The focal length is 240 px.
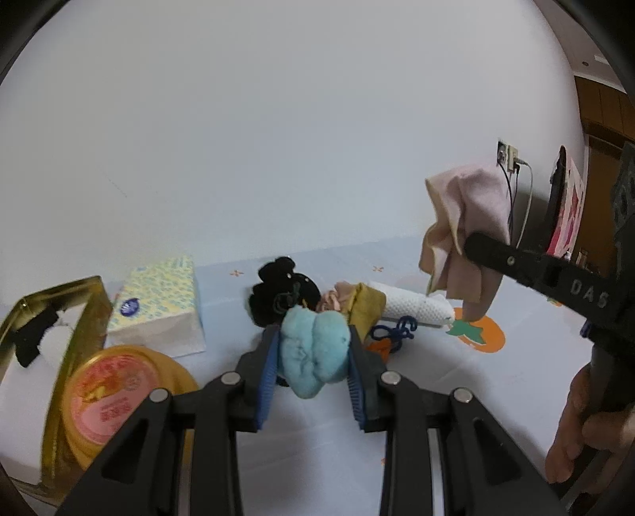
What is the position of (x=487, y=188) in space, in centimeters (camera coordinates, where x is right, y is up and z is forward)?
(10.4, 4.8, 10.8)

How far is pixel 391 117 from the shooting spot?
35.7cm

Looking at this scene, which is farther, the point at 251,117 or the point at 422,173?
the point at 422,173

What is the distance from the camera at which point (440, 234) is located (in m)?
0.14

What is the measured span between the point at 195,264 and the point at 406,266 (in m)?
0.35

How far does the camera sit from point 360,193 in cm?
41.4

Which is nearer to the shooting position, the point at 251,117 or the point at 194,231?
the point at 251,117

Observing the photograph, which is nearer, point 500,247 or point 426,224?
point 500,247

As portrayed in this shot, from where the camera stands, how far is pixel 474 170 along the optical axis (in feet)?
0.36

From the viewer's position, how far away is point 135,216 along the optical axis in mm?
286

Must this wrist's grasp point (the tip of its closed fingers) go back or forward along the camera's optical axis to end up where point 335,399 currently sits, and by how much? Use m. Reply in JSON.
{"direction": "forward", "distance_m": 0.044}

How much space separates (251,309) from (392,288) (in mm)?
157

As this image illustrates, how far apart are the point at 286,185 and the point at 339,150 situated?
106 millimetres

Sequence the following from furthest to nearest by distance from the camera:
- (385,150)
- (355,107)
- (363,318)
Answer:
(385,150) > (355,107) > (363,318)

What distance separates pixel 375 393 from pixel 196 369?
0.595ft

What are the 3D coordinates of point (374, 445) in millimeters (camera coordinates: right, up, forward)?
(46, -123, 136)

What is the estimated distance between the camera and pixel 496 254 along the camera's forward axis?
0.354 ft

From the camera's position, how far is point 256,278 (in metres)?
0.34

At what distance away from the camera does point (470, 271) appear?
13.3cm

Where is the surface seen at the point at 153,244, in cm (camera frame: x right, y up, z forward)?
(-24.0, 4.0, 31.8)

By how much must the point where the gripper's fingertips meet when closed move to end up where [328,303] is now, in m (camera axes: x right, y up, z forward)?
(0.017, 0.004, 0.097)

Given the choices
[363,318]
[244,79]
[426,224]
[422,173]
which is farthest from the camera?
[426,224]

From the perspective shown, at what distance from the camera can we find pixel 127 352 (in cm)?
13.3

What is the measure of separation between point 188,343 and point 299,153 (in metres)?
0.30

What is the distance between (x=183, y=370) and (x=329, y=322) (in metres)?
0.12

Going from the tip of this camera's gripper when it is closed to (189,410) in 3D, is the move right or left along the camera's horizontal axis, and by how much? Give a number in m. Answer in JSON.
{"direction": "left", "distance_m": 0.040}

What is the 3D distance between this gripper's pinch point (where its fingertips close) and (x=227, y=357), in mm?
121
